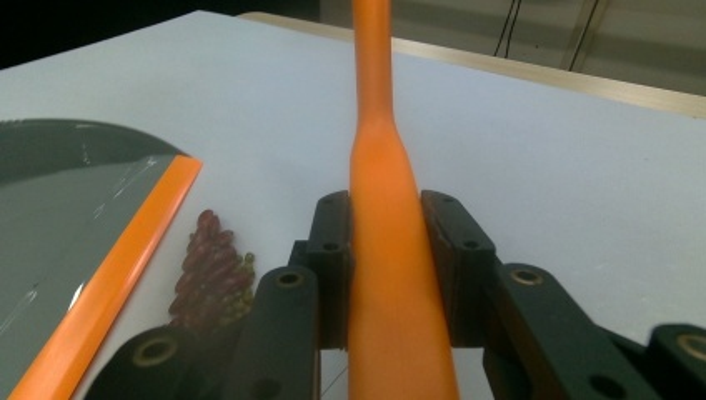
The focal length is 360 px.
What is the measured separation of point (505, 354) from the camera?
0.068 m

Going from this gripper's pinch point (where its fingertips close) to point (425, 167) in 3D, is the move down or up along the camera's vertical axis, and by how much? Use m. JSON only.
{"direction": "up", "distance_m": 0.029}

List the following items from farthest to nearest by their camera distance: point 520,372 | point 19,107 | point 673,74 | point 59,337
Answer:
1. point 673,74
2. point 19,107
3. point 59,337
4. point 520,372

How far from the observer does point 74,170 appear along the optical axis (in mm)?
240

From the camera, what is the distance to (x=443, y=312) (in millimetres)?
79

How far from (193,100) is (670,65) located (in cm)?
141.1

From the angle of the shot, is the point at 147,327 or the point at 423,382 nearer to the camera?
the point at 423,382

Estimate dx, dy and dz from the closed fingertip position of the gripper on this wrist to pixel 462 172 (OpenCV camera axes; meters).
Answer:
(0.061, -0.026, 0.118)

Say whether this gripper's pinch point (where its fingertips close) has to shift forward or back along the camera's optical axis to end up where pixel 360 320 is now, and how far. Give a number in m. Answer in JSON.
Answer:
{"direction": "back", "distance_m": 0.037}

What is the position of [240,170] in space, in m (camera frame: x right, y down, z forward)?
(-0.073, -0.019, 0.237)

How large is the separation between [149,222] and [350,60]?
259 mm

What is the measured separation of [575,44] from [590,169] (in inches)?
49.24

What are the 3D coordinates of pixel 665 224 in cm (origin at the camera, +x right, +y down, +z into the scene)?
(16.9, 1.3, 19.3)

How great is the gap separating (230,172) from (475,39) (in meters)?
1.348

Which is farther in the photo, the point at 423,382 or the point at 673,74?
the point at 673,74

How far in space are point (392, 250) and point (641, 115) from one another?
0.301 m

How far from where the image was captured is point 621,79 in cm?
119.1

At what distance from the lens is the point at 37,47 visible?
2.221 feet

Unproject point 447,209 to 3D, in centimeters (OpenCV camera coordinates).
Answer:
(2.5, 0.2, 9.4)

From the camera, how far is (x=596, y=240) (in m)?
0.186

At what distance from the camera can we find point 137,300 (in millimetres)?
164

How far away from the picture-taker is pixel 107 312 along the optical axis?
0.158 meters

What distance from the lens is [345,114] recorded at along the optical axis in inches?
11.41

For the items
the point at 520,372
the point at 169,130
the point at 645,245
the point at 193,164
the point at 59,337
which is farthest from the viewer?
the point at 169,130

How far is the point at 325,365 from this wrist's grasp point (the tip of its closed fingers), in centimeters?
5.7

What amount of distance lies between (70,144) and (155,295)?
148 mm

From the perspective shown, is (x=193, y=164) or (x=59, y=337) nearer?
(x=59, y=337)
